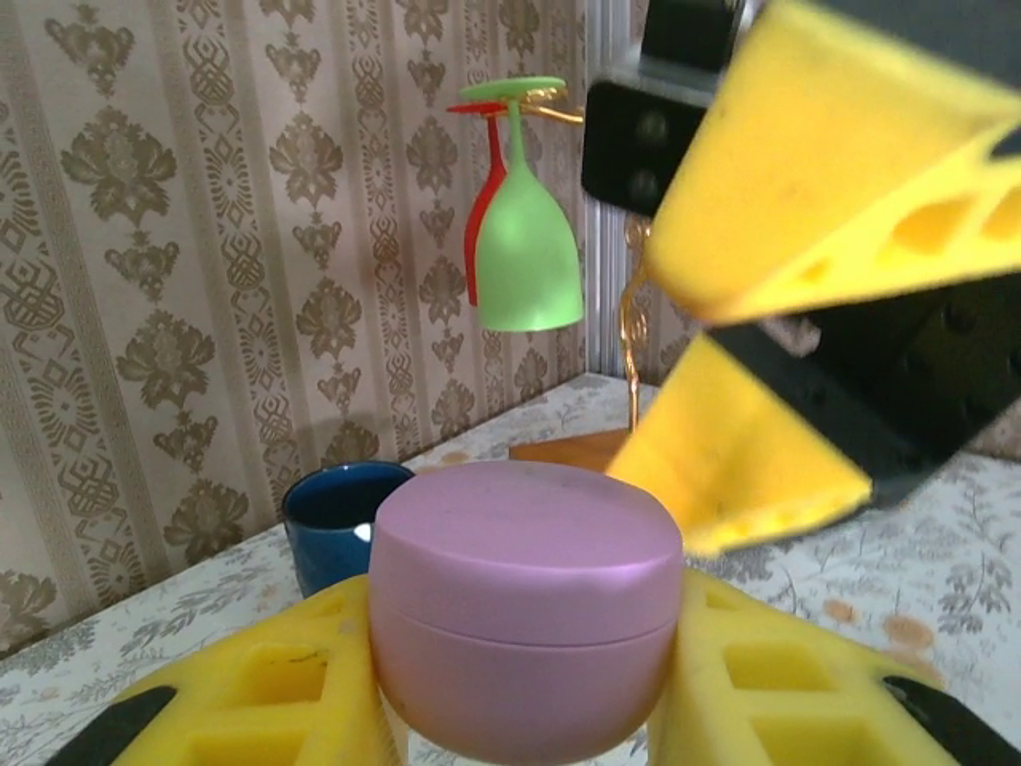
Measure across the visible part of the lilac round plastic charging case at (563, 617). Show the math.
Actual size ~ 3.4 cm
Edge pixels: (371, 600), (674, 627)
Size in the image = sqrt((674 - 371)**2 + (627 - 600)**2) = 304 px
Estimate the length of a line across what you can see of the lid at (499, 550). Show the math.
Actual size ~ 3.5 cm
Edge pixels: (374, 541), (681, 565)
Size in the image = sqrt((681 - 374)**2 + (565 - 541)**2) = 308 px
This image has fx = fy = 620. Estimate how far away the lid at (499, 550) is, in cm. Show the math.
Distance = focal length * actual size / size in the image = 620 * 3.5 / 308 = 7.0 cm
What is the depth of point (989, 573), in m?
0.44
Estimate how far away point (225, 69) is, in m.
0.45
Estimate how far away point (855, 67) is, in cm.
6.9
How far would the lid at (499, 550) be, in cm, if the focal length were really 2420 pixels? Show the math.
Distance = focal length * actual size / size in the image = 2420 * 3.5 / 308 = 27.5 cm
